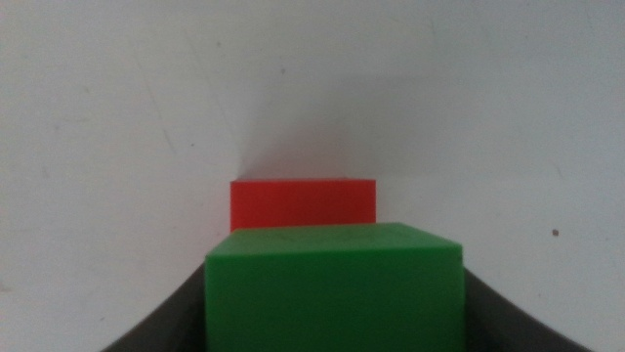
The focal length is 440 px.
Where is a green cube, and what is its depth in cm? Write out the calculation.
Position in the image: (332, 286)
Edge pixels: (205, 287), (464, 287)
Size in pixels = 464 − 205 = 259 px
True size ≈ 5.6 cm
Distance from the camera = focal length × true size ÷ size in pixels = 440 × 5.6 ÷ 259 = 9.5 cm
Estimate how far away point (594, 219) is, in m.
0.213
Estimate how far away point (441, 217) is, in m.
0.205
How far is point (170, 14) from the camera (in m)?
0.191
